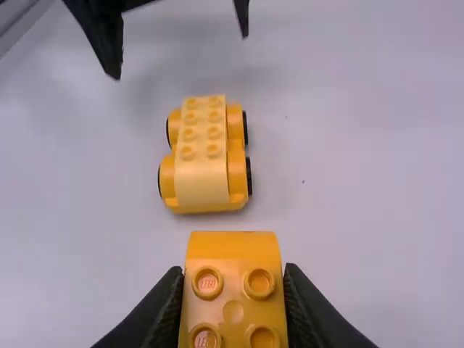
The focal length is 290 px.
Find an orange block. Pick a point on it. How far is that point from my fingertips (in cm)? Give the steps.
Where the fingertips would meet: pixel (234, 281), depth: about 9.5 cm
Orange block: pixel (232, 246), depth: about 9.4 cm
Ahead = object depth - fingertip depth = 9.4 - 9.5 = -0.1 cm
Right of the fingertips: about -0.1 cm
Down from the fingertips: about -1.2 cm
Distance = sqrt(ahead^2 + right^2 + down^2) = sqrt((-0.1)^2 + (-0.1)^2 + (-1.2)^2) = 1.2 cm
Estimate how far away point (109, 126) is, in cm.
25.7
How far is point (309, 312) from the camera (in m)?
0.06
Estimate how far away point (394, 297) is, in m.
0.15
